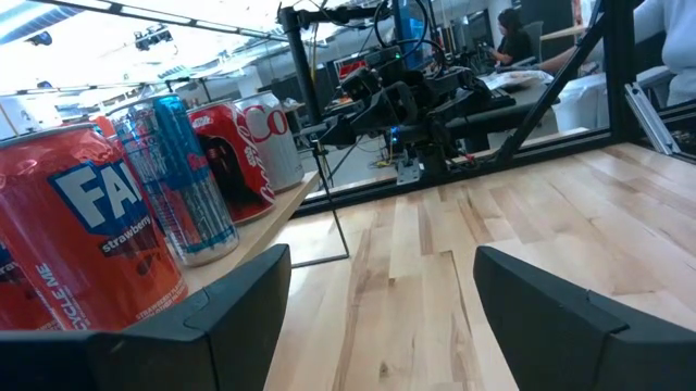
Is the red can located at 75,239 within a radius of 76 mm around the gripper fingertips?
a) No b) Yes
a
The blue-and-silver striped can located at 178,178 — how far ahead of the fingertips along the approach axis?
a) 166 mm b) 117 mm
a
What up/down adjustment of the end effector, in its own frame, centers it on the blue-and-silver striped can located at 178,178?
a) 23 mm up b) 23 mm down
b
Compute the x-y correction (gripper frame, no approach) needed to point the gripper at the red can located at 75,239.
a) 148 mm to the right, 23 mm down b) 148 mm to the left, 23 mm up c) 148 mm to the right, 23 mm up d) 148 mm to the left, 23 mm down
d
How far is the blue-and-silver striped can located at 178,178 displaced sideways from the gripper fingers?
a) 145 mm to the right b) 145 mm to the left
b
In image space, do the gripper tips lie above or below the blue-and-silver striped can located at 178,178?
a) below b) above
a
